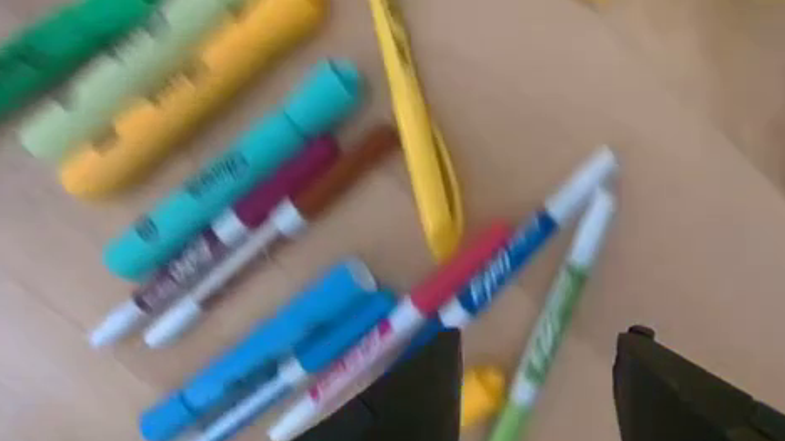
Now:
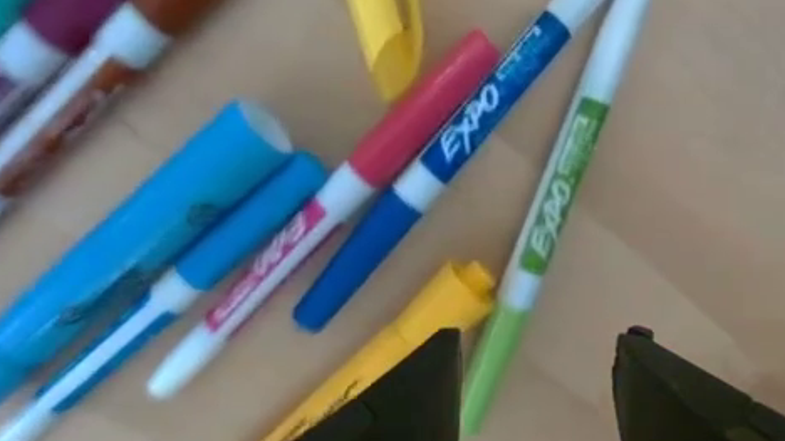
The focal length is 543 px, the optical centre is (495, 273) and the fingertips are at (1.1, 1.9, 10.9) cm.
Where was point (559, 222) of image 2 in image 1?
[552, 347]
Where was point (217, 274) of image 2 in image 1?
[321, 363]
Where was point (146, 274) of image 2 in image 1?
[278, 360]
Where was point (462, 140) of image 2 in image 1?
[484, 287]
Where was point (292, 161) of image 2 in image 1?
[374, 297]
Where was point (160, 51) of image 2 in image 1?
[302, 229]
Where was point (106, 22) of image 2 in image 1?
[275, 211]
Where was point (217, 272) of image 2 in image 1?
[321, 362]
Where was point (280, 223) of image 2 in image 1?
[363, 333]
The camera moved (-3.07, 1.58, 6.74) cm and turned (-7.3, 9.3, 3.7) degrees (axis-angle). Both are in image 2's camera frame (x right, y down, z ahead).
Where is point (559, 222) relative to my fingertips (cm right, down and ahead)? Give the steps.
In image 1: (552, 347)
Lens distortion: small
Without the rotation = (552, 347) rotated by (7.3, -9.3, -3.7) degrees = (466, 276)
Disparity in x = 466 - 559 = -93 px
Pixels from centre = 466 - 495 = -29 px
Depth = (focal length * move right - pixels from centre * move ahead) / disparity = (543 * (-3.07) - (-29) * 6.74) / (-93) = (-1667.01 - (-195.46)) / (-93) = -1471.55 / (-93) = 15.8 cm
Right of the camera = (x - centre x) * depth / focal length = (559 - 495) * 15.8 / 543 = 1.9 cm
Down from the camera = (y - centre y) * depth / focal length = (222 - 273) * 15.8 / 543 = -1.5 cm
Offset = (right, down, depth) - fingertips = (1.9, -1.5, 15.8) - (1.1, 1.9, 10.9) = (0.8, -3.4, 4.9) cm
Would the fingertips close on that exact spot? no
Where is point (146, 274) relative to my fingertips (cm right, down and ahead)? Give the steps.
In image 1: (278, 360)
Lens distortion: small
Without the rotation = (278, 360) rotated by (7.3, -9.3, -3.7) degrees = (176, 312)
Disparity in y = 312 - 274 = 38 px
Pixels from centre = 312 - 273 = 39 px
Depth = (focal length * move down - pixels from centre * move ahead) / disparity = (543 * 1.58 - 39 * 6.74) / 38 = (857.94 - 262.86) / 38 = 595.08 / 38 = 15.7 cm
Right of the camera = (x - centre x) * depth / focal length = (146 - 495) * 15.7 / 543 = -10.1 cm
Down from the camera = (y - centre y) * depth / focal length = (274 - 273) * 15.7 / 543 = 0.0 cm
Offset = (right, down, depth) - fingertips = (-10.1, 0.0, 15.7) - (1.1, 1.9, 10.9) = (-11.2, -1.9, 4.8) cm
Would the fingertips close on that exact spot? no
